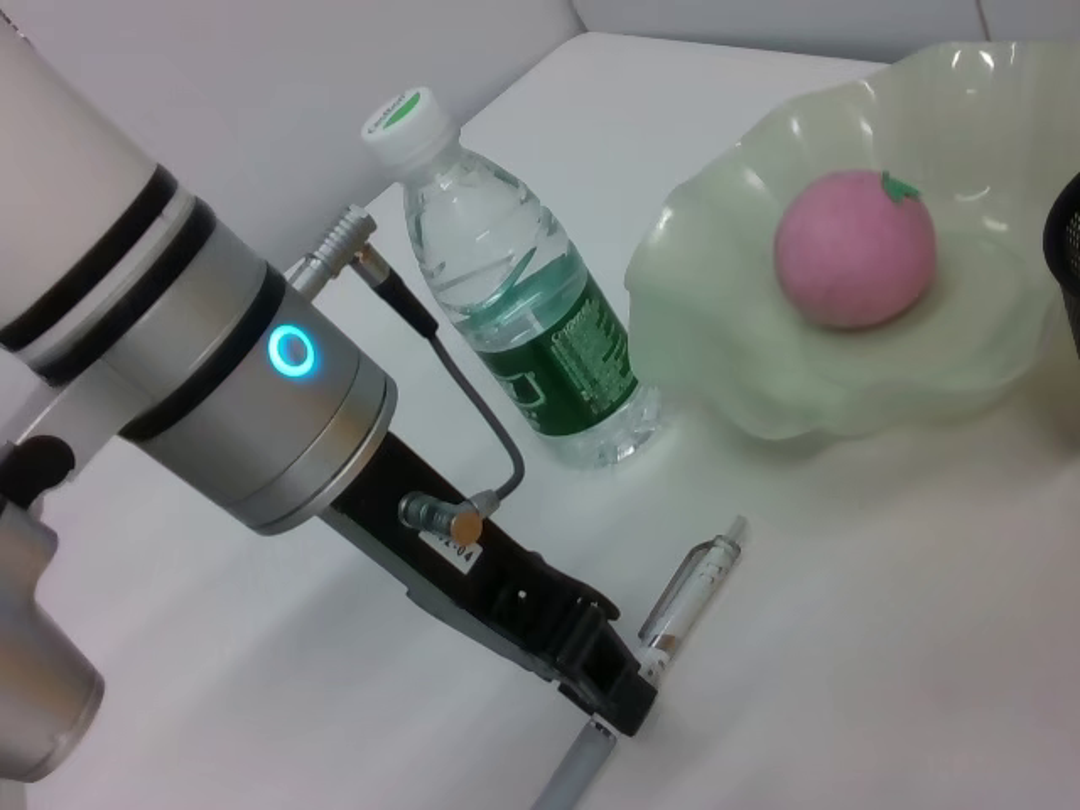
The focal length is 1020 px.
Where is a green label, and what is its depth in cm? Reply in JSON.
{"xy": [567, 367], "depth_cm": 41.6}
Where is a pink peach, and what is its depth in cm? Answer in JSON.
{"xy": [856, 248], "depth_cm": 40.0}
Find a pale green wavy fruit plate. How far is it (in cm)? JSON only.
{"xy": [743, 323], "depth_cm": 46.0}
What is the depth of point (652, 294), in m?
0.44
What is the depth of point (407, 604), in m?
0.46
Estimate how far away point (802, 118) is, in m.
0.48
